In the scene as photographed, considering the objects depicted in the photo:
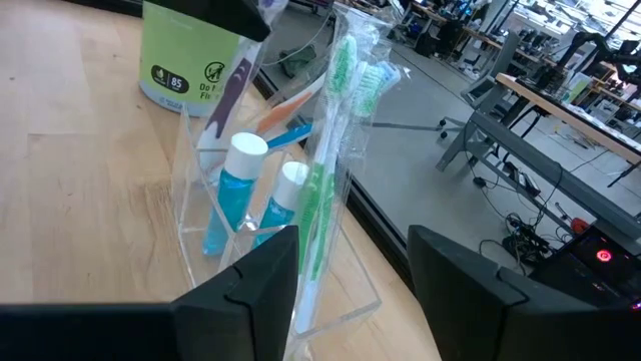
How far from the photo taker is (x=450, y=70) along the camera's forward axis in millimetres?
5116

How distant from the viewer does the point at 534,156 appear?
2.127 metres

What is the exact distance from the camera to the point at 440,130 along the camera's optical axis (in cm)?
341.3

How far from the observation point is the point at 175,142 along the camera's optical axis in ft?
1.033

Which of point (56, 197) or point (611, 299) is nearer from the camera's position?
point (56, 197)

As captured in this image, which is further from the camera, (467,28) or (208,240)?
(467,28)

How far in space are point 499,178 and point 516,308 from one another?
317.2 centimetres

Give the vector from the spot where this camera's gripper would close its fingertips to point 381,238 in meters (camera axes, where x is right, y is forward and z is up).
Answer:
(0.046, 0.207, -0.035)

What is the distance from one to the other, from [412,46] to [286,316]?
5895 mm

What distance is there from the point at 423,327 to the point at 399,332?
0.026m

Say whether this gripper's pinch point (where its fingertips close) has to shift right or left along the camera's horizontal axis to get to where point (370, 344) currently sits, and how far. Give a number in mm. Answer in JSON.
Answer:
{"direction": "right", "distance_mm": 24}

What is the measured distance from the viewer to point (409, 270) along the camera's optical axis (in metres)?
0.293

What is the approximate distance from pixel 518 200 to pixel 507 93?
3.185 feet

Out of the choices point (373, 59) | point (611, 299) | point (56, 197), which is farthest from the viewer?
point (611, 299)

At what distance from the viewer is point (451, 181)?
259.6 centimetres

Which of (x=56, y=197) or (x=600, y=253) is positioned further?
(x=600, y=253)

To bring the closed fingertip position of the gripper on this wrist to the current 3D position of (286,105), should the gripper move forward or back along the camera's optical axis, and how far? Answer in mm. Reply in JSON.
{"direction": "forward", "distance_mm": 100}

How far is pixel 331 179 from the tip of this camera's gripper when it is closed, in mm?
68

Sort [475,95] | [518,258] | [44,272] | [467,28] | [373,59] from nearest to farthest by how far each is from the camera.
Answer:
[373,59] < [44,272] < [518,258] < [475,95] < [467,28]

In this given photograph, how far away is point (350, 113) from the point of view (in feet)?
0.547

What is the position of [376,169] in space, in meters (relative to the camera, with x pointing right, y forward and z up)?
(0.368, 2.254, 0.089)

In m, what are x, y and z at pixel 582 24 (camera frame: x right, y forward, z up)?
(2.976, 3.690, 1.815)

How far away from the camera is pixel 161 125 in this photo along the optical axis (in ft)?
1.067

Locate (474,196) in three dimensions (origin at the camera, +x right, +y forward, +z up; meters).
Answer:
(1.192, 2.552, -0.103)

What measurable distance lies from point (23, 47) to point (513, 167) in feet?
9.119

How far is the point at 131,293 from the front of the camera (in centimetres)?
19.6

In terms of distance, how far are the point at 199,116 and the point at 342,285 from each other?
0.776 feet
